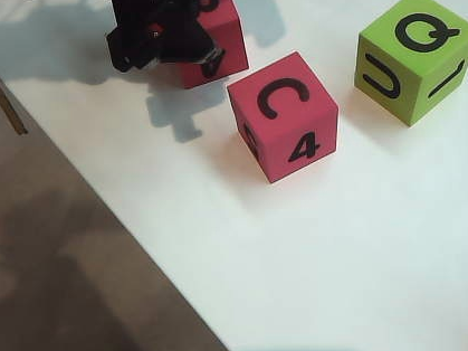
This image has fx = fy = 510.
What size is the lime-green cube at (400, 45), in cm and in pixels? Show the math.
Real span ≈ 7.2 cm
Endpoints: (371, 23), (456, 86)
Apparent span = sqrt((456 - 371)^2 + (86 - 23)^2) = 106 px
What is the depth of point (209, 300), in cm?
31.4
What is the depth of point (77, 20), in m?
0.433
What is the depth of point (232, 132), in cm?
36.3
